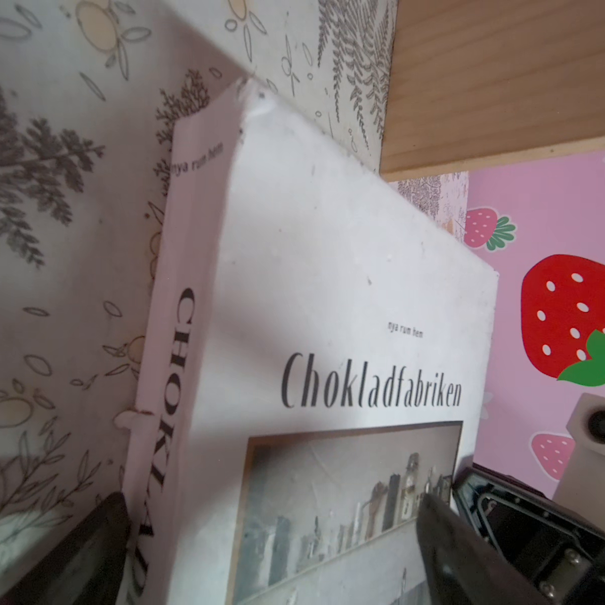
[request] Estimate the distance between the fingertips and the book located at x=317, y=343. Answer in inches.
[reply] Looks like 2 in.
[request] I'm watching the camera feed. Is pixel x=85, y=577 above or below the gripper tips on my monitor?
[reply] Pixel x=85, y=577 appears below the gripper tips in the picture.
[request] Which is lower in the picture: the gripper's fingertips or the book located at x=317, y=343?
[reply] The gripper's fingertips are lower in the picture.
